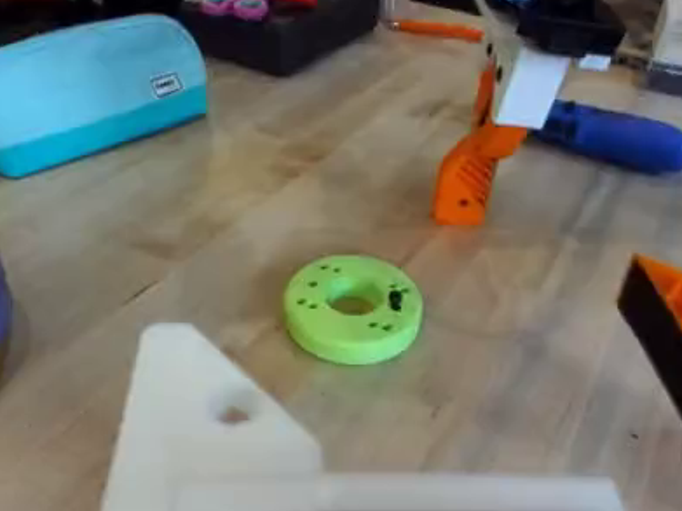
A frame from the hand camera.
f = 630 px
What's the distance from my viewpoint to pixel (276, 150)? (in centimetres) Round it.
60 centimetres
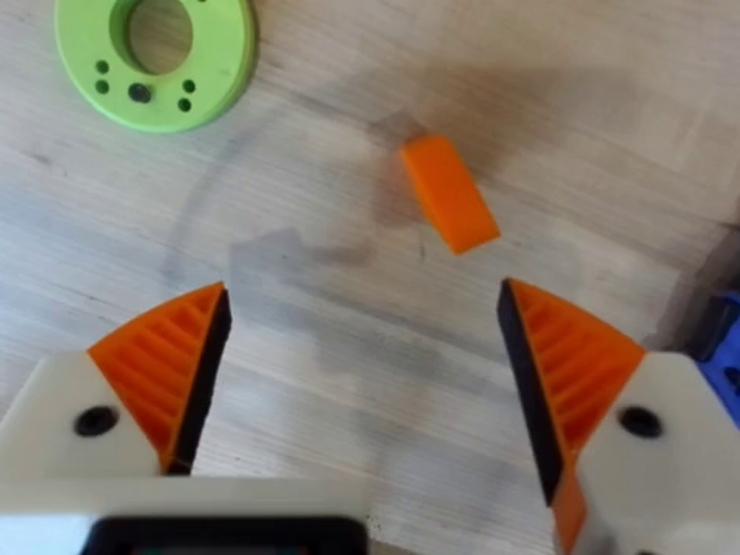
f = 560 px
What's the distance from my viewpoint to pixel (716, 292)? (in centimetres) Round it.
33 centimetres
